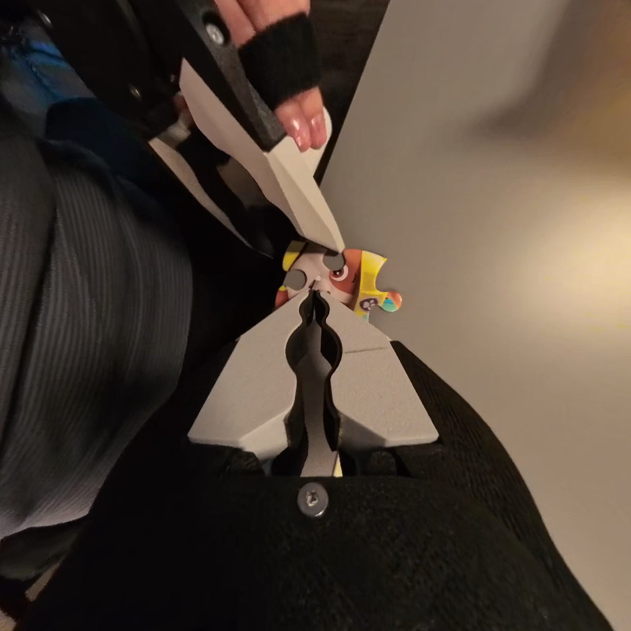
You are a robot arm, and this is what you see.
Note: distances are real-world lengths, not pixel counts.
Going straight from the point at (95,106) to the point at (291,176) covers thirteen inches.
Going straight from the point at (17,201) to the point at (127,84) covers three inches.
Going straight from the point at (534,131) to the point at (461,377) covers five inches.
Between the point at (17,201) and the point at (392,588), the greater distance from the camera belongs to the point at (17,201).
